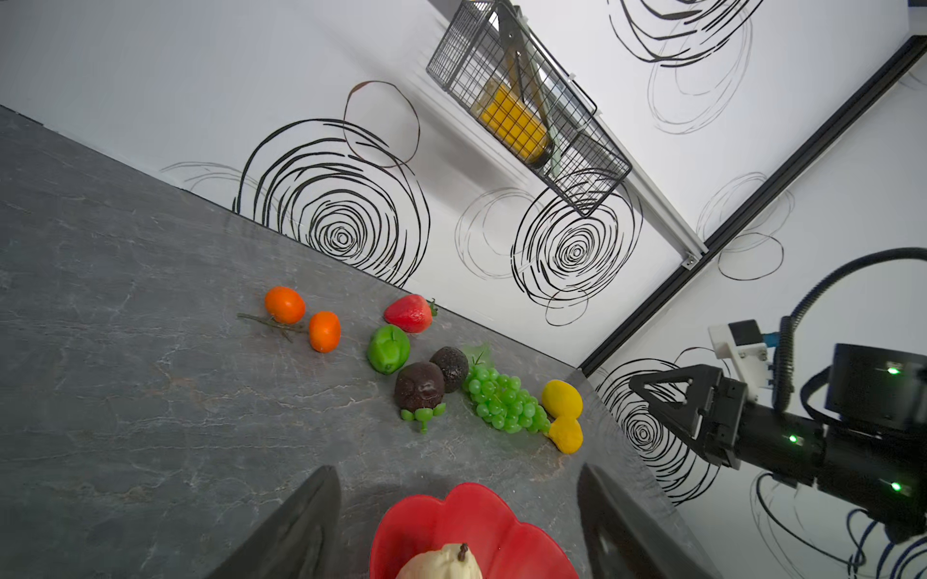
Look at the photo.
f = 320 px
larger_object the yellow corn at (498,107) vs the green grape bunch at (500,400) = green grape bunch
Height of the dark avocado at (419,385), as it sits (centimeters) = 5.8
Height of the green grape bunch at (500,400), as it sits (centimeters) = 6.0
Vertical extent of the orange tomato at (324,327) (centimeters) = 3.9
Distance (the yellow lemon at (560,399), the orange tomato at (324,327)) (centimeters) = 42.5
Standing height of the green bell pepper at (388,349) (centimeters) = 4.7
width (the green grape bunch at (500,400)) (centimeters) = 7.3
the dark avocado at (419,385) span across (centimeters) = 5.6
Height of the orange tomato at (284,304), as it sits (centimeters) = 4.0
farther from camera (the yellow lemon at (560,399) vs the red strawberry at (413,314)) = yellow lemon
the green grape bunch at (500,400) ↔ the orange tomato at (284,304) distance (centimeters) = 30.9
